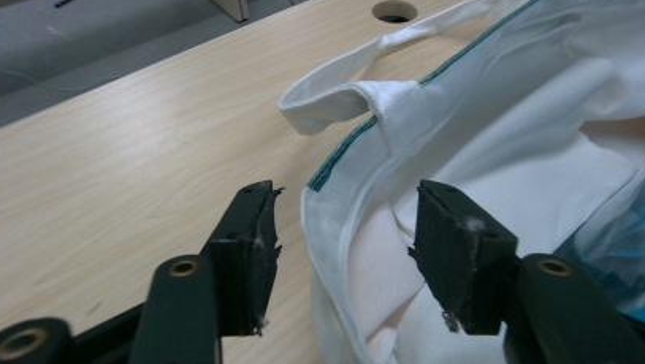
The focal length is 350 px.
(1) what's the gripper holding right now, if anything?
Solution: nothing, the jaws are open
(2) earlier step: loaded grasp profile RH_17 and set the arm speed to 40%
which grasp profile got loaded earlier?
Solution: RH_17
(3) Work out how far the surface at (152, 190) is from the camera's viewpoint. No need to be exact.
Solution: 0.26 metres
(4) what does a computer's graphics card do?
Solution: it works out the images and video that get shown on the screen.
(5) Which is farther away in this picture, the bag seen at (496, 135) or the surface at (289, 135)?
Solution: the surface at (289, 135)
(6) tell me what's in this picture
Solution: a black two-fingered gripper is open over a white cloth item with a strap and green trim, lying on a light wood table with something shiny and blue at the right.
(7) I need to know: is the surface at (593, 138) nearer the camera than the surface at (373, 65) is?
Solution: yes
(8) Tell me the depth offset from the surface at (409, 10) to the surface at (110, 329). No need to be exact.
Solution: -0.33 metres
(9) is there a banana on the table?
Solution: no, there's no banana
